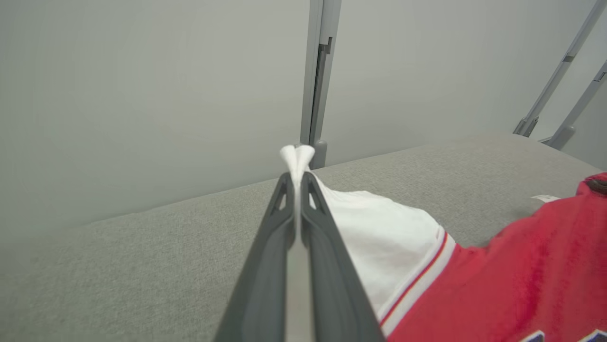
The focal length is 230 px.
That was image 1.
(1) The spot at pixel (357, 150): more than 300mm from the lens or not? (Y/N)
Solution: Y
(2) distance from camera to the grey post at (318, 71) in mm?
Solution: 556
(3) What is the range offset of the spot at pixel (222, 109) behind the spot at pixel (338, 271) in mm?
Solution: 437
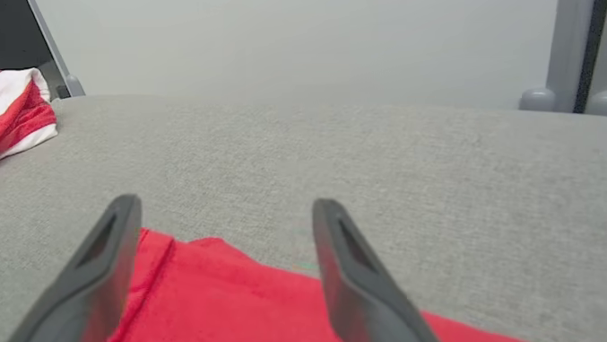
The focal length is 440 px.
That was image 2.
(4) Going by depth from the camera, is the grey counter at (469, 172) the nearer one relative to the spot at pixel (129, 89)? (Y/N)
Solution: Y
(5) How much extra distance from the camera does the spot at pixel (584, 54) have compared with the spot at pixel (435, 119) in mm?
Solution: 214
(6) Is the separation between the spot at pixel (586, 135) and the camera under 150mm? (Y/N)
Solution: N
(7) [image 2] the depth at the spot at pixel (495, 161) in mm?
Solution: 282
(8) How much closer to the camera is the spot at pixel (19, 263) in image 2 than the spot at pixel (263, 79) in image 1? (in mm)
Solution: 239
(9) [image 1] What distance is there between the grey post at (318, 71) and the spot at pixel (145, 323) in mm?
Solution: 540
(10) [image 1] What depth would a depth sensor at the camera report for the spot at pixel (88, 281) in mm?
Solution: 198
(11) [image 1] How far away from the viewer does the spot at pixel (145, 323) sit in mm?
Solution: 173
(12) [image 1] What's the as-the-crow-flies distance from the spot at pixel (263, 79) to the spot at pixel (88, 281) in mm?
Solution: 427
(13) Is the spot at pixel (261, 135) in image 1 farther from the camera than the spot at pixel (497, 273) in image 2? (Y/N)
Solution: Y
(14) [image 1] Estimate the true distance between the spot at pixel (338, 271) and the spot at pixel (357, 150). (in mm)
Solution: 701
